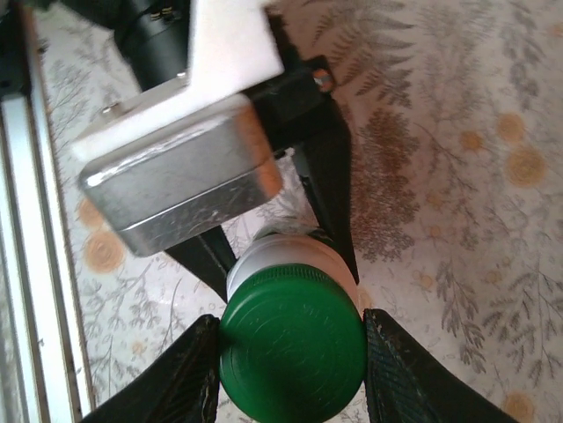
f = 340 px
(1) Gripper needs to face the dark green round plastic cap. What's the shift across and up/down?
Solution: 0.001 m right, 0.001 m down
